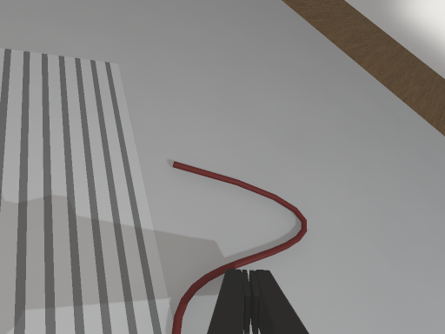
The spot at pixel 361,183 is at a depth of 229 millimeters.
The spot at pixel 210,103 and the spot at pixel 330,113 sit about 134 millimeters from each other.
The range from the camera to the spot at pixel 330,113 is 278 millimeters.
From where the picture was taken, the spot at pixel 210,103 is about 212 millimeters away.
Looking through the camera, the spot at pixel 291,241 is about 161 millimeters away.
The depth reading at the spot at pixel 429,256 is 209 millimeters.
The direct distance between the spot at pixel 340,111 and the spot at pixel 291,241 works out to 181 millimeters.
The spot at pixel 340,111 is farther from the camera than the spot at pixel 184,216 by 140 millimeters.
